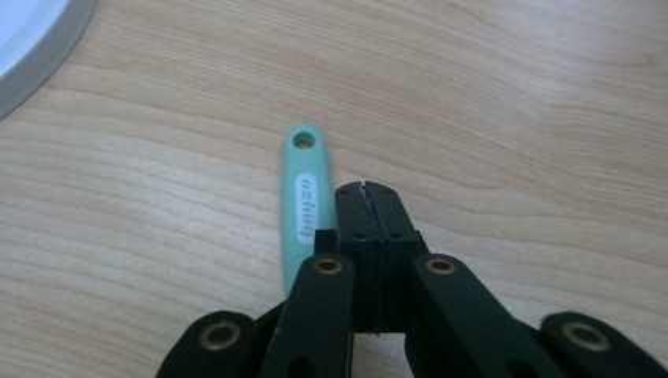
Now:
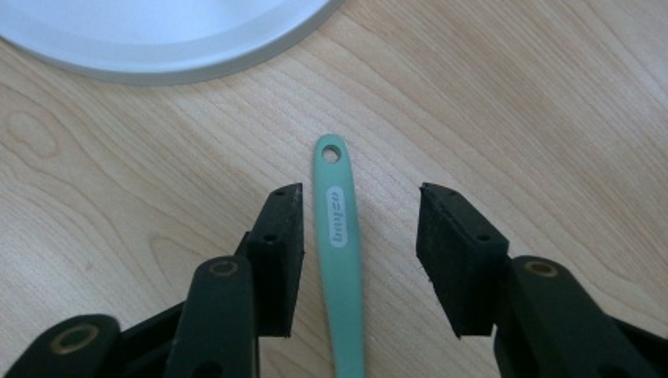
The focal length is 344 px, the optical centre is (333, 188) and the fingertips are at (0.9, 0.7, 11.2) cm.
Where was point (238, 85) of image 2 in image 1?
out of view
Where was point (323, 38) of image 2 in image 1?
[52, 90]
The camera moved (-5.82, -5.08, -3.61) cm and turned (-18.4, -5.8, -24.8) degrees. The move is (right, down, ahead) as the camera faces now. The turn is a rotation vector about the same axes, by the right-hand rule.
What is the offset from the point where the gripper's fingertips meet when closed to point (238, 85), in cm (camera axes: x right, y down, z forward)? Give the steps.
Same point in image 1: out of view, so can't triangulate
Estimated depth ≈ 14.9 cm
Right of the camera = (x − centre x) × depth / focal length = (238 − 333) × 14.9 / 344 = -4.1 cm
Down from the camera = (y − centre y) × depth / focal length = (85 − 188) × 14.9 / 344 = -4.5 cm
From the fingertips = (right, down, depth) − fingertips = (-4.1, -4.5, 14.9) − (0.9, 0.7, 11.2) = (-5.0, -5.2, 3.7) cm
Between the fingers? no
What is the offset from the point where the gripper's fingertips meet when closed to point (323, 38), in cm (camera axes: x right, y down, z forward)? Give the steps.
Same point in image 1: (52, 90)
Lens distortion: small
Without the rotation = (52, 90) rotated by (18.4, 5.8, 24.8) degrees = (152, -157)
Disparity in y = -157 − 38 = -195 px
Pixels from centre = -157 − 188 = -345 px
Depth = (focal length × move down − pixels from centre × move ahead) / disparity = (344 × (-5.08) − (-345) × (-3.61)) / (-195) = (-1747.52 − 1245.45) / (-195) = -2992.97 / (-195) = 15.3 cm
Right of the camera = (x − centre x) × depth / focal length = (323 − 333) × 15.3 / 344 = -0.4 cm
Down from the camera = (y − centre y) × depth / focal length = (38 − 188) × 15.3 / 344 = -6.7 cm
From the fingertips = (right, down, depth) − fingertips = (-0.4, -6.7, 15.3) − (0.9, 0.7, 11.2) = (-1.3, -7.4, 4.1) cm
Between the fingers? no
